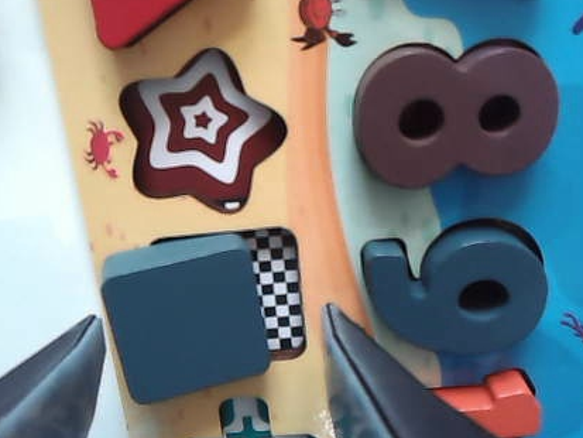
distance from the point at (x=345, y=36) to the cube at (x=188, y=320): 2.7in
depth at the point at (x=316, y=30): 5.2in
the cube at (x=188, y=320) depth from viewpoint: 5.4in
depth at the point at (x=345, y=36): 5.2in
